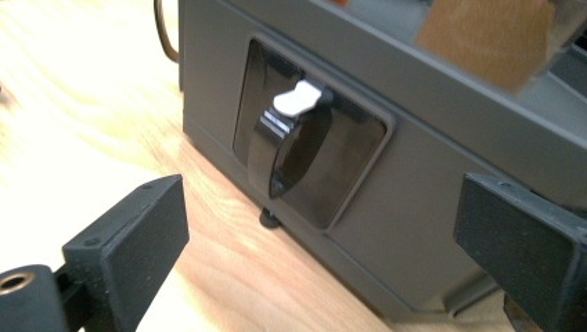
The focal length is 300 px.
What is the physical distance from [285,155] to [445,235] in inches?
2.68

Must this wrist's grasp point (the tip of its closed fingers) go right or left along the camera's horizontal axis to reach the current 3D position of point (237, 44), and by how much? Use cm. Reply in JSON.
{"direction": "left", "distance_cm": 3.5}

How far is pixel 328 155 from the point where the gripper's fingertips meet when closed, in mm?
25

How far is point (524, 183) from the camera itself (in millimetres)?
80

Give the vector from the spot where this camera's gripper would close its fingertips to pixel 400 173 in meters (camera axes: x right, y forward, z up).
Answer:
(0.032, 0.003, 0.004)

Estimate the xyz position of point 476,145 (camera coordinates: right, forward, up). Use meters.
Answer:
(0.053, 0.087, 0.006)

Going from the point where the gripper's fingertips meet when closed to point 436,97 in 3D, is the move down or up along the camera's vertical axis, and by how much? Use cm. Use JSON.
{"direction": "up", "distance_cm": 2.8}

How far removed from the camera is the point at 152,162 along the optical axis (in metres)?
0.199

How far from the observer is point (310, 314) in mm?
154

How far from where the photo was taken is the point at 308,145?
0.132m

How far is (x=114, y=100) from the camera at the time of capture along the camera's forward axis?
0.231 meters

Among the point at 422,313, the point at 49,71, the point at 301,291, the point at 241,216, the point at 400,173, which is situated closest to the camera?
the point at 400,173

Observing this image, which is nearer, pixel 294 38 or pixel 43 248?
pixel 294 38

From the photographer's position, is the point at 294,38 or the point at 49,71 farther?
the point at 49,71

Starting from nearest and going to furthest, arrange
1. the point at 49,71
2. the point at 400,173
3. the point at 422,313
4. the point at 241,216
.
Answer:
the point at 400,173, the point at 422,313, the point at 241,216, the point at 49,71

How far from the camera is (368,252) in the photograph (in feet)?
0.471

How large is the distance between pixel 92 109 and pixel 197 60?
10.4cm

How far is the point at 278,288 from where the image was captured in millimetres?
161

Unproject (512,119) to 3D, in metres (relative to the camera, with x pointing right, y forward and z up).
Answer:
(0.058, 0.079, 0.012)

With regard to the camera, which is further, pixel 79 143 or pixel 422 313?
pixel 79 143

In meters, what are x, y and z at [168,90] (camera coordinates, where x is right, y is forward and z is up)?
(-0.107, 0.257, 0.064)

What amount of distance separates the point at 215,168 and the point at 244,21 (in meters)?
0.106

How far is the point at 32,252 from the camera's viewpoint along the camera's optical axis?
0.140 m

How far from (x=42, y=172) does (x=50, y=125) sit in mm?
43

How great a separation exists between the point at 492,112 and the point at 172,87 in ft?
0.803

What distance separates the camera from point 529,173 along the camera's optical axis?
7.8 centimetres

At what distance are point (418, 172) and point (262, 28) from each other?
8.8 centimetres
